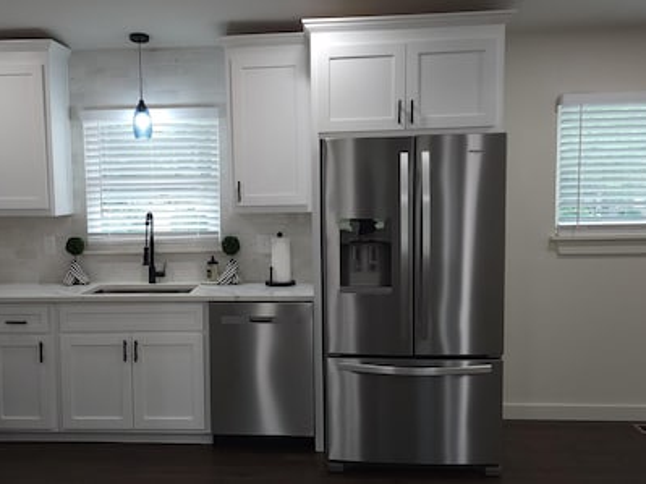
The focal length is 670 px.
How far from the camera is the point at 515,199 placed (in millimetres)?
4097

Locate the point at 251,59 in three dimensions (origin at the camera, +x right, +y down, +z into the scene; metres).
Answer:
(-0.39, -1.00, 3.62)

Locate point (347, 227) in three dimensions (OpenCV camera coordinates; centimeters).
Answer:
(11, -7, 327)

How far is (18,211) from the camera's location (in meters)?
3.71

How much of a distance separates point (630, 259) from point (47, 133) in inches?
136

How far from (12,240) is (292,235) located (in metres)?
1.76

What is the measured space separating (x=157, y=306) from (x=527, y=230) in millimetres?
2206

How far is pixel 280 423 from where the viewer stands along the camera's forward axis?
3566mm

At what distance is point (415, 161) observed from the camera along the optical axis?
126 inches

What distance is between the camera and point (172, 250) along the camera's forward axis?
13.4 ft

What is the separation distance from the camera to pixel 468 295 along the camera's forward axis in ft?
10.8

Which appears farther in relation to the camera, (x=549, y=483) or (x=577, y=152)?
(x=577, y=152)

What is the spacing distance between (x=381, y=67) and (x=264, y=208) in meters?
0.98

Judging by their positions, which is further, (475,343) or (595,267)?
(595,267)

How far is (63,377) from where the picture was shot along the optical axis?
3562mm

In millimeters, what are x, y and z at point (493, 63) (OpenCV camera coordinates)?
(820, -868, 3365)

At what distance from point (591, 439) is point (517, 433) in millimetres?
385

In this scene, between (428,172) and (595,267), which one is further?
(595,267)

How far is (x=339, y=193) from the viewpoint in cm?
324

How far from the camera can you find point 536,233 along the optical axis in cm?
412

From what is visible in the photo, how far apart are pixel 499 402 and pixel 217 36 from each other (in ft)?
8.12
